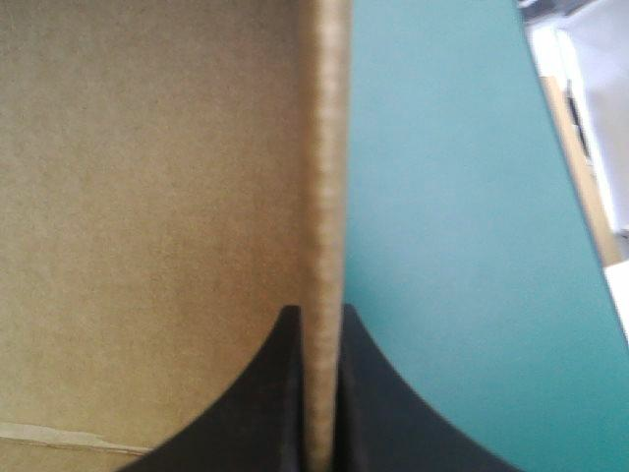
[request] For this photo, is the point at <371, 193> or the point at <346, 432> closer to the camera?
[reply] The point at <346, 432>
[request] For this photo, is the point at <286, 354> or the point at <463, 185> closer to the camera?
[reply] The point at <286, 354>
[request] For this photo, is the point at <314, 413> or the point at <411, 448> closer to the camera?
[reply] The point at <411, 448>
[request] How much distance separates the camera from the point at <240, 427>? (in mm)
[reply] 69 mm
